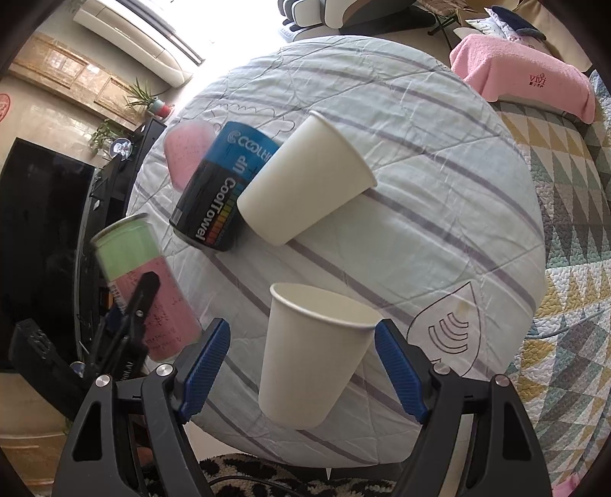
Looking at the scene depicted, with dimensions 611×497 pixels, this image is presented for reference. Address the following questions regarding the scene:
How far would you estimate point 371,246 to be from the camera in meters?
0.17

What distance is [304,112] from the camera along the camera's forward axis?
217 mm

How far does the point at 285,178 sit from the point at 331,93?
0.15 meters

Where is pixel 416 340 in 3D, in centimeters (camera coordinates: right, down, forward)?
(8.5, 5.7, 15.1)

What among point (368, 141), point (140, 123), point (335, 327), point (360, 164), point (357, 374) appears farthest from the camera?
point (140, 123)

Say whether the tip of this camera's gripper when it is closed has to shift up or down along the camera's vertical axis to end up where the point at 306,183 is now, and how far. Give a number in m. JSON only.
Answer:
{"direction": "up", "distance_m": 0.087}

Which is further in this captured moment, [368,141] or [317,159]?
[368,141]

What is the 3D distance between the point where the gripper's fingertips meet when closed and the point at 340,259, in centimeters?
7.2

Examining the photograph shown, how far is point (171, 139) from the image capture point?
0.21 metres

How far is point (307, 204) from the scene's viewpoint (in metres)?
0.15

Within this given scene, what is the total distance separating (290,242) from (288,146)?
0.265ft

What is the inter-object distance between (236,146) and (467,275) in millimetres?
206

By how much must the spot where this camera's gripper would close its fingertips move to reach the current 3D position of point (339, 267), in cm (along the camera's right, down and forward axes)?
(2.8, -3.2, 5.2)

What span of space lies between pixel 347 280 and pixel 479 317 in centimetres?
11.0

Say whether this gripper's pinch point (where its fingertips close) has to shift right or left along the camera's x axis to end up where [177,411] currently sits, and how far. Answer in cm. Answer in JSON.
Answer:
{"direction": "left", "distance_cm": 4.2}

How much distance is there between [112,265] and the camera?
155 millimetres

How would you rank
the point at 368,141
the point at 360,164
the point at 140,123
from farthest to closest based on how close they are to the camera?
the point at 140,123
the point at 368,141
the point at 360,164

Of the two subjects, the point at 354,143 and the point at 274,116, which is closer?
the point at 354,143

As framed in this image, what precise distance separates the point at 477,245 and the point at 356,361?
0.408ft

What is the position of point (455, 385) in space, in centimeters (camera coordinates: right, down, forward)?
(5.4, 4.3, 6.1)

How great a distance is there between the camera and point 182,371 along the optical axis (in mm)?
73

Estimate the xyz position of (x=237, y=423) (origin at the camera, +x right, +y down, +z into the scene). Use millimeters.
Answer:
(-66, 167, 195)

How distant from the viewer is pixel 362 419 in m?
0.15

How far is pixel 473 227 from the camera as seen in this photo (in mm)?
144

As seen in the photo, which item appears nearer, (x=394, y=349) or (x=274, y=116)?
(x=394, y=349)

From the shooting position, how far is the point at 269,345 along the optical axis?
0.14m

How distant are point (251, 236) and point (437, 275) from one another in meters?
0.16
